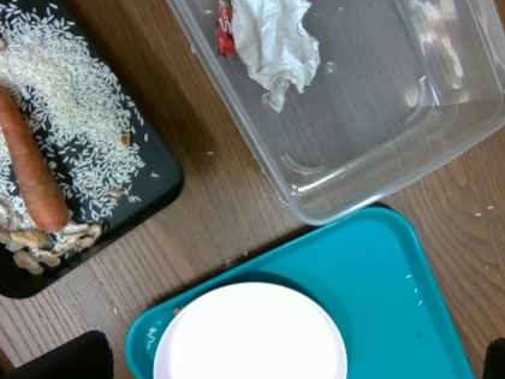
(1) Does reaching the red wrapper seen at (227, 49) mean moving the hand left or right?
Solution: Left.
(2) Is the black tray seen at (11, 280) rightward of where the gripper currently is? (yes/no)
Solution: No.
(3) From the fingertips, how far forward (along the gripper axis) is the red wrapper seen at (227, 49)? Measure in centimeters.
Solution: 27.7 centimeters.
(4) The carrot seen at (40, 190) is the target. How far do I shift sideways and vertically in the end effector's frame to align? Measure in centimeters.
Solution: Left by 20.9 centimeters, down by 4.7 centimeters.
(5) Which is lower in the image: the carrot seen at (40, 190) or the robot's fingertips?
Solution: The robot's fingertips.
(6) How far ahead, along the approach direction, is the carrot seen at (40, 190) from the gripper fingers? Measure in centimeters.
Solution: 21.7 centimeters.
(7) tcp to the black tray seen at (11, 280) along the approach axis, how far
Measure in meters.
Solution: 0.205 meters.
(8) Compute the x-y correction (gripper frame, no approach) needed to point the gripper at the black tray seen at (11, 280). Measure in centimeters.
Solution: Left by 25.1 centimeters, down by 12.7 centimeters.
